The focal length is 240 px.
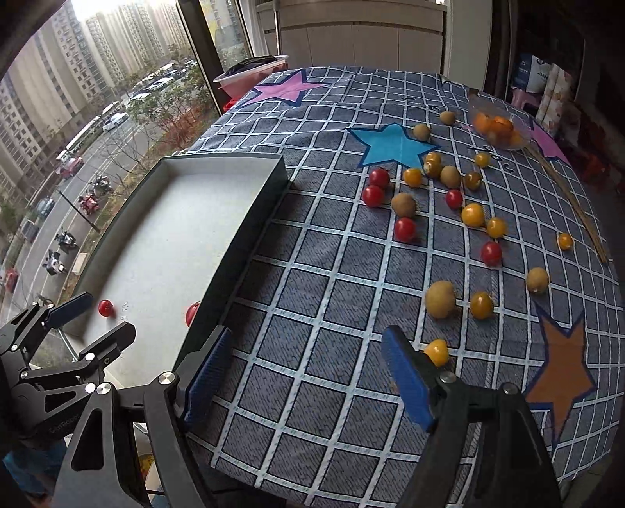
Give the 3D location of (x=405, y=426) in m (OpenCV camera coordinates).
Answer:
(0.070, 0.113, 0.132)

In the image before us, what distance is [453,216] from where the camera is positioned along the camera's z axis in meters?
0.209

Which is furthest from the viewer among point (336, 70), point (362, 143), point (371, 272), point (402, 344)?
point (336, 70)

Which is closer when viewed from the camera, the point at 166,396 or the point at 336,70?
the point at 166,396

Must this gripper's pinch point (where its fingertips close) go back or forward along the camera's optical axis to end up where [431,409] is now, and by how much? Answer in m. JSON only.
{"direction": "back", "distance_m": 0.069}

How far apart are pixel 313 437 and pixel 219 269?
5.66 inches

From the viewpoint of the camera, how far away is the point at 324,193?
0.802 ft

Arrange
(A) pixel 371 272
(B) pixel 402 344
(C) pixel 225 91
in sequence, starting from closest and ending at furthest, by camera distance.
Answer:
(B) pixel 402 344 → (A) pixel 371 272 → (C) pixel 225 91

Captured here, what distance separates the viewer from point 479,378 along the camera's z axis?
13.5cm

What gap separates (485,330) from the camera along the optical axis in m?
0.153

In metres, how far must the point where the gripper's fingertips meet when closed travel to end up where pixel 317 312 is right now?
0.056

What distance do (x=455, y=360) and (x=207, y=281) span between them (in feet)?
0.727

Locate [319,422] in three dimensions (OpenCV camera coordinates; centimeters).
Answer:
(0.9, 11.0, 14.4)

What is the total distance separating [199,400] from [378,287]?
155 mm

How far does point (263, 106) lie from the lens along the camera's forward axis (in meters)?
0.391

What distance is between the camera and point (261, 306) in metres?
0.194

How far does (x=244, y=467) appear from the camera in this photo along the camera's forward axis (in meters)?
0.128

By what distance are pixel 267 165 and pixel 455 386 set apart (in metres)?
0.267

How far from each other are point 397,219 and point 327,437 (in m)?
0.198

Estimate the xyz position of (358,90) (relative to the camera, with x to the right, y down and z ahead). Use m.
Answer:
(0.106, -0.359, 0.385)

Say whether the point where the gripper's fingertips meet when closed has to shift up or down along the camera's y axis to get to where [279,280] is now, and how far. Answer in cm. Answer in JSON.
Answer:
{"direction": "up", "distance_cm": 2.5}

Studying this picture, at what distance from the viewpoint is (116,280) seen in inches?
8.92

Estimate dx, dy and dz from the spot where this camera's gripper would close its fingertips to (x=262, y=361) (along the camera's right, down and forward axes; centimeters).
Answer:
(-3.5, 3.6, 4.2)

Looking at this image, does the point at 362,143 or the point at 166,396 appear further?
the point at 362,143

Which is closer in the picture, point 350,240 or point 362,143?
point 350,240

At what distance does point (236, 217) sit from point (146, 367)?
7.02 inches

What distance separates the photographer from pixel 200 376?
75 mm
